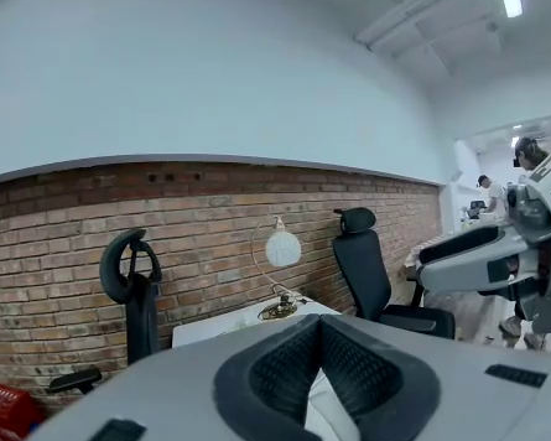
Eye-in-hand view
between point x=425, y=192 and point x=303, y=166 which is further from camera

That's point x=425, y=192.

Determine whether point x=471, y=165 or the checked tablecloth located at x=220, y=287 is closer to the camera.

I can't see the checked tablecloth here.

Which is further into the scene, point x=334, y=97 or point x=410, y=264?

Point x=410, y=264 is further away.

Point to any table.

x=221, y=323

